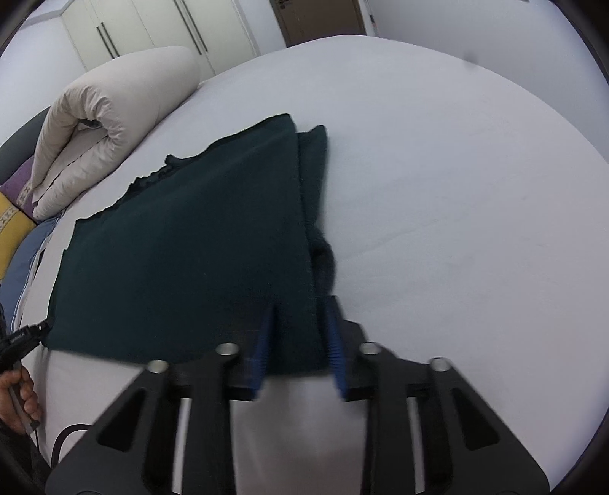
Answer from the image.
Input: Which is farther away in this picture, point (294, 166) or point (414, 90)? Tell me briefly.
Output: That's point (414, 90).
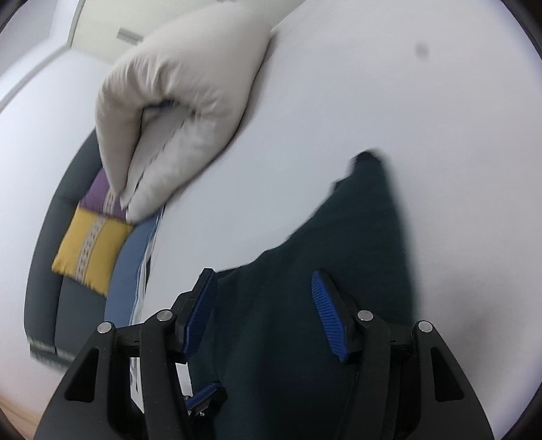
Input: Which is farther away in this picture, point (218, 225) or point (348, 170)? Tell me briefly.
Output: That's point (218, 225).
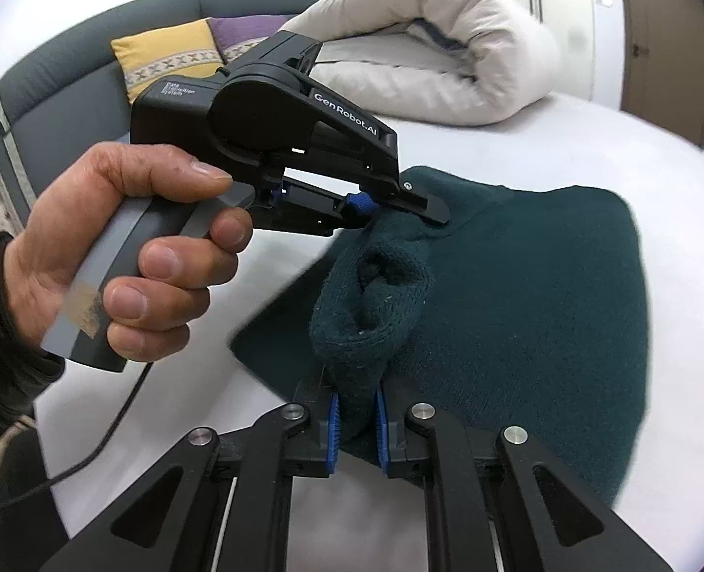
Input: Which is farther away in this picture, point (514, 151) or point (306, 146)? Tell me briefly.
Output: That's point (514, 151).
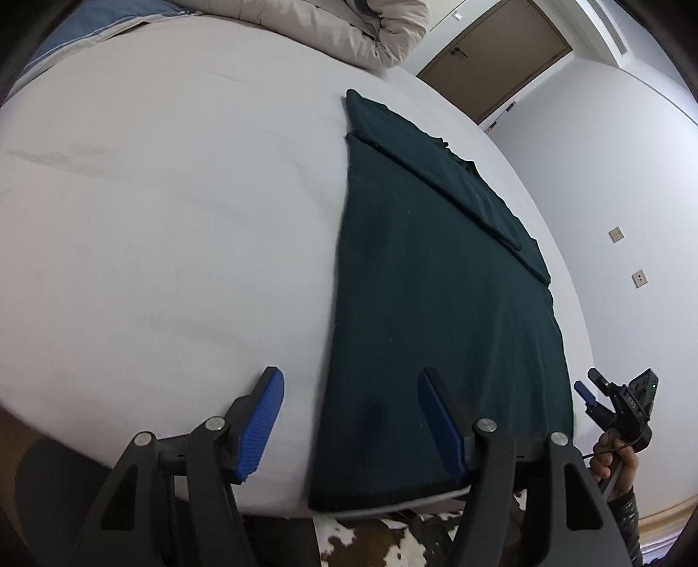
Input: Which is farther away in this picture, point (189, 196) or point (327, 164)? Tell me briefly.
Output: That's point (327, 164).
